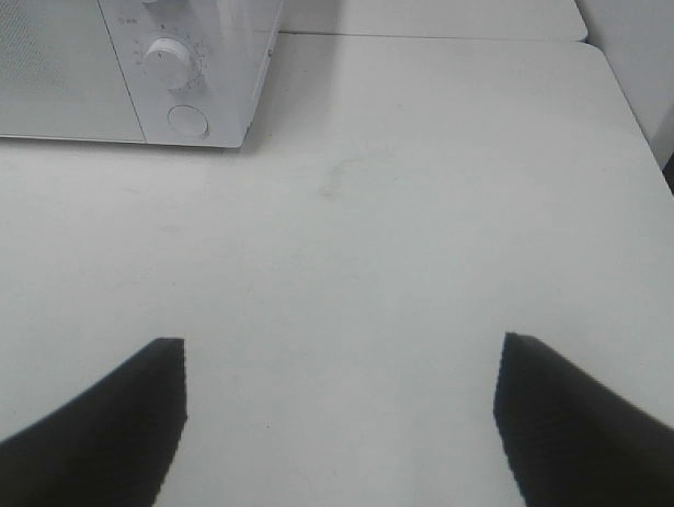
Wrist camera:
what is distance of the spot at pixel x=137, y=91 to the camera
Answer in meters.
The depth is 0.480 meters.
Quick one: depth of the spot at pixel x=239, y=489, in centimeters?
34.2 centimeters from the camera.
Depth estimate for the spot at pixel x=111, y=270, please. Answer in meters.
0.450 meters.
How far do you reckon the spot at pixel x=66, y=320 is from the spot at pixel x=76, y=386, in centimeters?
Somewhere around 5.8 centimeters.
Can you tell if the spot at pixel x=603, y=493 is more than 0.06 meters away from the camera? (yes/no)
yes
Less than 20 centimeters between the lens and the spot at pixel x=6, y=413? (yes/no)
no
